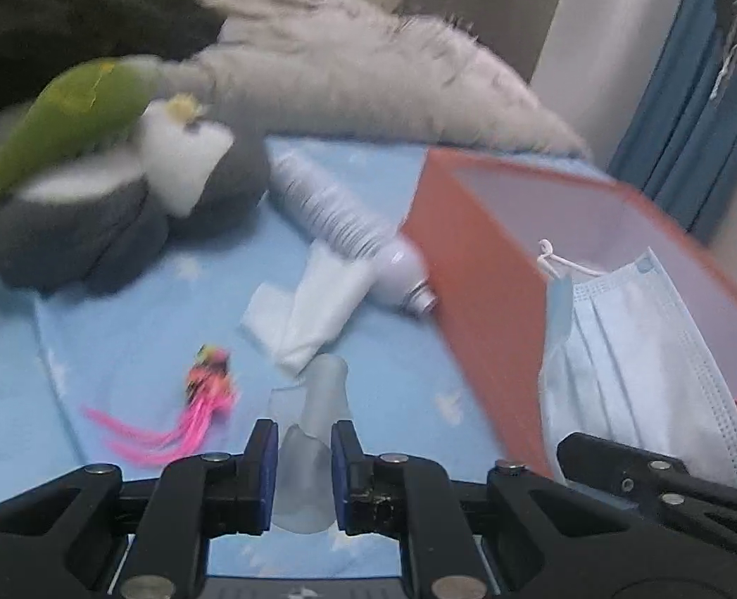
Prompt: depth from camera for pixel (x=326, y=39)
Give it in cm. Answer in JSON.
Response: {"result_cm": 91.8}

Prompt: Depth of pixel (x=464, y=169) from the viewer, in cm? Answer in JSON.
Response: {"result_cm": 50.9}

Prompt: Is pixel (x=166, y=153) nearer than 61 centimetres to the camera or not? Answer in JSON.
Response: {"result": true}

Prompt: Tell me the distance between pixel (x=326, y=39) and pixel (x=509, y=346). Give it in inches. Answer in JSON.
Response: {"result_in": 30.6}

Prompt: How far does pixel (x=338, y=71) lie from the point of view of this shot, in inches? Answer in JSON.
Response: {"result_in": 27.4}

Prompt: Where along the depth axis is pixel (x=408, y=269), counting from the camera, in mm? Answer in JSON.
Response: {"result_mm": 451}

